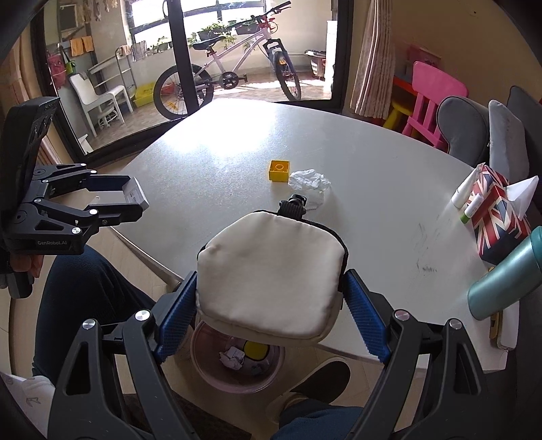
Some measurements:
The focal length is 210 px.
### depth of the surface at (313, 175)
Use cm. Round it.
The camera is 30cm from the surface at (313, 175).

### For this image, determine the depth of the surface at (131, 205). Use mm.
Its depth is about 150mm.

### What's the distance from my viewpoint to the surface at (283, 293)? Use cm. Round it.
Looks like 10cm.

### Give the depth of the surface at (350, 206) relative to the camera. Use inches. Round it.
Its depth is about 12in.

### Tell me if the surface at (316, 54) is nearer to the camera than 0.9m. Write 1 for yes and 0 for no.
0

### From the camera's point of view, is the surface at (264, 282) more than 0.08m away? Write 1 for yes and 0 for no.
1

